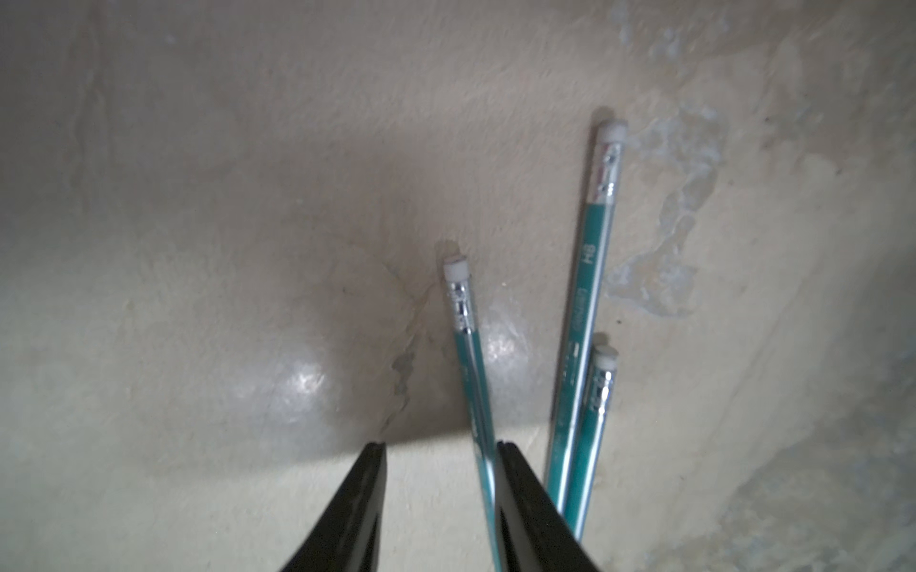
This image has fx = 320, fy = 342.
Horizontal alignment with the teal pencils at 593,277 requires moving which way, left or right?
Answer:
Right
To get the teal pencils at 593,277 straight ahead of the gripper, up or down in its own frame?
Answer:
Up
